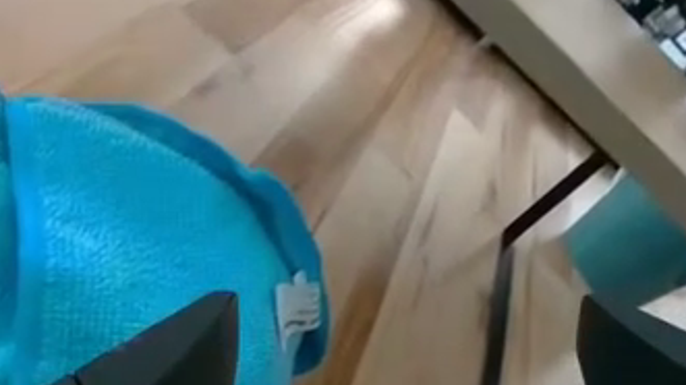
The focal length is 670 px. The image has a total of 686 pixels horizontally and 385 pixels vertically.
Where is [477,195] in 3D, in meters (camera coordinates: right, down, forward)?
(0.095, 0.002, 0.469)

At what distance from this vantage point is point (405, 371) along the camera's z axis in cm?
30.1

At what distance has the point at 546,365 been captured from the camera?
0.380 meters

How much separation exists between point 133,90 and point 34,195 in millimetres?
128

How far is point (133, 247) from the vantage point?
7.38 inches

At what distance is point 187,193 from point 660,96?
0.622ft

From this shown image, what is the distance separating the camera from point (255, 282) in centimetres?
20.1

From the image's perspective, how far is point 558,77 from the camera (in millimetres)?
197

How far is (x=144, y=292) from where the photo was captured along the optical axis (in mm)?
181

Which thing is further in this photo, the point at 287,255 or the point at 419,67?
the point at 419,67

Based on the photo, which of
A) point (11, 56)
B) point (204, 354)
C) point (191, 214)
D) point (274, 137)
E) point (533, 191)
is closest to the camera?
point (204, 354)

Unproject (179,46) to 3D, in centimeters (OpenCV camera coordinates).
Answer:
(-8.4, -7.5, 35.0)

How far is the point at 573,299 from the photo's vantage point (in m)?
0.462

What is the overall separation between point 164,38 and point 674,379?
316 mm

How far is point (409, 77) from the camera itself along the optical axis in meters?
0.527

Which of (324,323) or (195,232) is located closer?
(195,232)

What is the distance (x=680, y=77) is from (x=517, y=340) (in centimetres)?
16.7

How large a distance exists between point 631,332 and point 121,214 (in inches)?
5.76

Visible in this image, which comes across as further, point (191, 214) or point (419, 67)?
point (419, 67)

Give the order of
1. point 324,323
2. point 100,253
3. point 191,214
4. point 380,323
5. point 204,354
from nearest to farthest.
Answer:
point 204,354
point 100,253
point 191,214
point 324,323
point 380,323

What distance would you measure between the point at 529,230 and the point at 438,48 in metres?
0.211

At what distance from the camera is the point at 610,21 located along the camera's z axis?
0.306 m

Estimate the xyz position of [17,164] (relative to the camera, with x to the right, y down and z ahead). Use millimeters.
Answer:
(-93, -8, 195)
